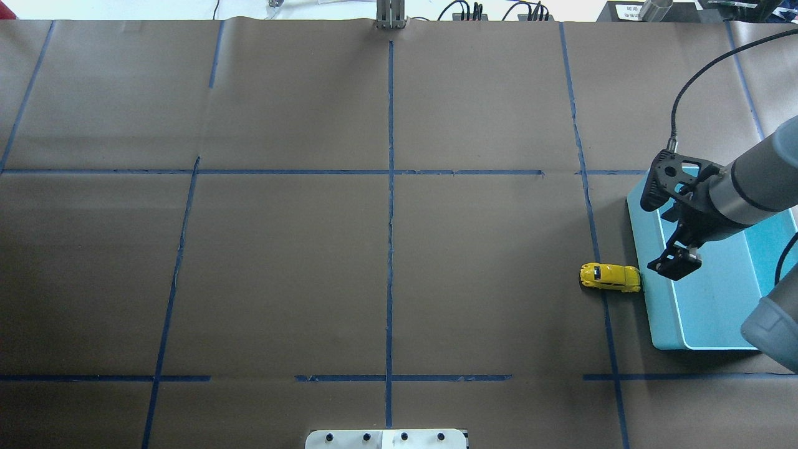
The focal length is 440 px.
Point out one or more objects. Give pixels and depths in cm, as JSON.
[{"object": "aluminium frame post", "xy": [389, 14], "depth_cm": 99.0}, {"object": "black power strip", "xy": [542, 14], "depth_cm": 112.8}]
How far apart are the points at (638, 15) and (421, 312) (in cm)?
92.7
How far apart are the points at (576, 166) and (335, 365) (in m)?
0.618
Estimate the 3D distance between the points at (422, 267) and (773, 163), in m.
0.532
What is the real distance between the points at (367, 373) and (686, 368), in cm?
56.0
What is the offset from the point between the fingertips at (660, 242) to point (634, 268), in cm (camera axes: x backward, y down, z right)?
-11.6, 5.3, 2.1
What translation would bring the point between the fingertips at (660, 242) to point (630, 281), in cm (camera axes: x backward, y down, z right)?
-10.5, 7.6, 0.8
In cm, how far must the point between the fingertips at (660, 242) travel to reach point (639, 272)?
13.7
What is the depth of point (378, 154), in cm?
91.0
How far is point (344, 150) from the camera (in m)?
0.916
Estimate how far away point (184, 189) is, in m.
0.884
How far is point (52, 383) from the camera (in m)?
0.745
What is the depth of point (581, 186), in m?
0.890
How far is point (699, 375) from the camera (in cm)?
76.1
